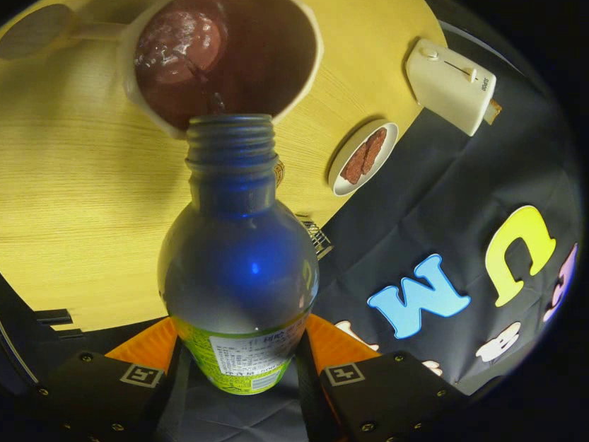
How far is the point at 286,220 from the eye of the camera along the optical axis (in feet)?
0.27

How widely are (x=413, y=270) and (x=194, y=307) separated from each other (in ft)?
2.65

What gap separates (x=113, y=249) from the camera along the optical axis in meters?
0.26

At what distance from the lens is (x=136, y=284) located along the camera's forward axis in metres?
0.36

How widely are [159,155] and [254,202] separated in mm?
195

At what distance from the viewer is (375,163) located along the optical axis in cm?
54.6

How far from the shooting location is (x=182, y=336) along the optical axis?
0.09 m

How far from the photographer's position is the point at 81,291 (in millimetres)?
275

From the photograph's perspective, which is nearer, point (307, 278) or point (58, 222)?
point (307, 278)

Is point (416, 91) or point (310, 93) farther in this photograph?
point (416, 91)

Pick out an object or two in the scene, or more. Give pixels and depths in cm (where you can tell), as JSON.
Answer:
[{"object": "coaster", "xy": [32, 30]}, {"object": "uncapped bottle", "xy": [239, 261], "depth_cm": 6.9}, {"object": "plate", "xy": [364, 156], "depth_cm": 47.3}]

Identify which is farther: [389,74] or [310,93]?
[389,74]

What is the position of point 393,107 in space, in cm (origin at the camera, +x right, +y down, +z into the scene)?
(22.8, -27.2, 41.1)

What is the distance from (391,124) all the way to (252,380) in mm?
514

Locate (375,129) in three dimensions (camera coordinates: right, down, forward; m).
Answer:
(0.159, -0.191, 0.385)

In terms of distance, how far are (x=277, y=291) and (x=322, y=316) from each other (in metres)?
0.96

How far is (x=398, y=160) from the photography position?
0.69m

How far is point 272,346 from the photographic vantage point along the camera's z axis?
8.4 centimetres
